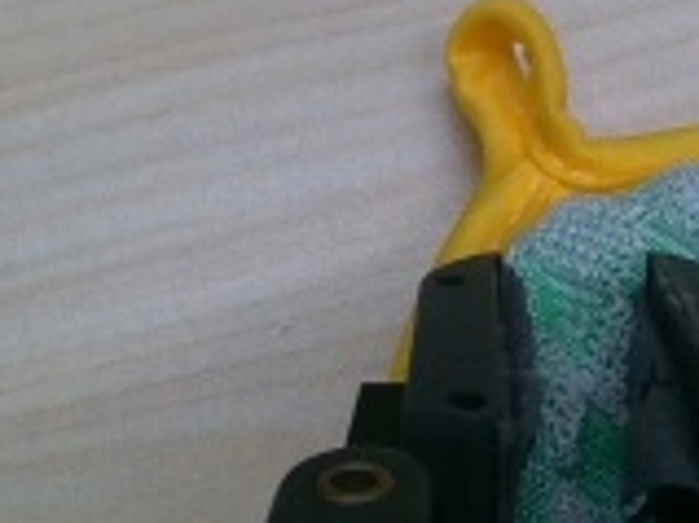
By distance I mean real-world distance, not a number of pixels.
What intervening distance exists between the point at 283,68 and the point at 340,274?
0.111 feet

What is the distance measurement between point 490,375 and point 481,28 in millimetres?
76

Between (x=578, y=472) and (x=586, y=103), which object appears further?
(x=586, y=103)

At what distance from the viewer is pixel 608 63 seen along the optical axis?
5.63 inches

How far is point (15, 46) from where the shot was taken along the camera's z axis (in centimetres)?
15.5

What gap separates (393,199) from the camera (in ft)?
0.462

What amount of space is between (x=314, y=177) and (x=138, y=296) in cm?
3.0

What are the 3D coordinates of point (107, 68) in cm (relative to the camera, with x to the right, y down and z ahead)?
(-3.6, -2.9, 15.2)

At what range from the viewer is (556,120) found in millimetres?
121

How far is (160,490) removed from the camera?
133mm

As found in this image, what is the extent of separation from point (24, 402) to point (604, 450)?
8.5 cm

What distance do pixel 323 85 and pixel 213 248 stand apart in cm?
3.0

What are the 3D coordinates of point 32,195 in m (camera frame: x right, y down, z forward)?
(-0.045, -0.009, 0.147)

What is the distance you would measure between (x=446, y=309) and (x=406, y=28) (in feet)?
0.235

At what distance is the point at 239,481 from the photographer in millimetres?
132

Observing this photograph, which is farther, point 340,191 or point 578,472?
point 340,191

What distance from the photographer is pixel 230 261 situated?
141 mm

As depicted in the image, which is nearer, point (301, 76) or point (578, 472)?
point (578, 472)

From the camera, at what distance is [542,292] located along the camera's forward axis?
0.097 m

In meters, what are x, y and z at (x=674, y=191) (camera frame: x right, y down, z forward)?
(0.035, -0.007, 0.098)

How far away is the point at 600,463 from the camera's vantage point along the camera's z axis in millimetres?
87
